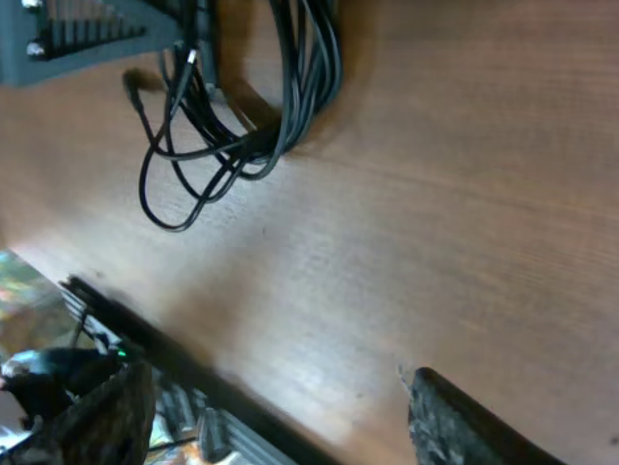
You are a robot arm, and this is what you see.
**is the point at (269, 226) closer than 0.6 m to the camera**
yes

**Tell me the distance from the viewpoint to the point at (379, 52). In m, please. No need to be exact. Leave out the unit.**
0.17

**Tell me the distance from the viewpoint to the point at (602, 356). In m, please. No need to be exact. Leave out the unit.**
0.17

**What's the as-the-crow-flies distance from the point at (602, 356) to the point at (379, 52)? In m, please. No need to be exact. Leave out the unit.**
0.14

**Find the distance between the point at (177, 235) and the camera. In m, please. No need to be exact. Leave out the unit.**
0.34

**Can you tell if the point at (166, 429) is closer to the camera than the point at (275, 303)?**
no

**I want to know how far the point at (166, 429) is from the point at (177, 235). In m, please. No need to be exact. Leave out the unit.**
0.25

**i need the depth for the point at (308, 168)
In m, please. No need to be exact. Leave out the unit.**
0.22

